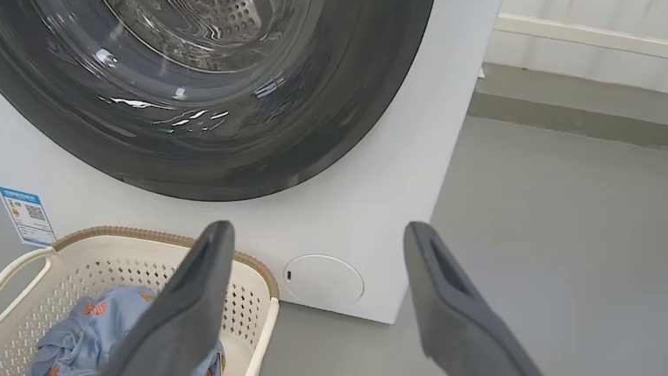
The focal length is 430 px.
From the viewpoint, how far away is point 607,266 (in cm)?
76.3

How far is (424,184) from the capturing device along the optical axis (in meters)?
0.437

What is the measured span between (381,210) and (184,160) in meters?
0.210

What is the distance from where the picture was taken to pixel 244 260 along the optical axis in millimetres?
499

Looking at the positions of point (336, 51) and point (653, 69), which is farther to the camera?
point (653, 69)

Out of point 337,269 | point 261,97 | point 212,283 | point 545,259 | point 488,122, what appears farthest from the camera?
point 488,122

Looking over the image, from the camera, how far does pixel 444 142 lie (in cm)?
40.7

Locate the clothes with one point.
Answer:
(95, 341)

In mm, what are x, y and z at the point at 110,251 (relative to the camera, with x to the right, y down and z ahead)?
(-275, 79, 520)

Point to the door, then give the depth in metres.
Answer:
[376,25], 0.312 metres

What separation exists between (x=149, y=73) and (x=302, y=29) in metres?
0.179

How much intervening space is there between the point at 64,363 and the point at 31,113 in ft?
0.846

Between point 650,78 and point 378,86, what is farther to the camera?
point 650,78

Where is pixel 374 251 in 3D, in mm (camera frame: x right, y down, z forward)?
(46, 73, 504)

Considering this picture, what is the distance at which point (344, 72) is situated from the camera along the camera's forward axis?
0.341 metres

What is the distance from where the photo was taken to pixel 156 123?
0.415 meters

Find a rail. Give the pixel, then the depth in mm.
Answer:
(664,51), 1110 mm

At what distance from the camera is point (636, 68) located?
1242 millimetres

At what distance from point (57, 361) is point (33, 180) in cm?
23.5

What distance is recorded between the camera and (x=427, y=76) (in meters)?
0.372
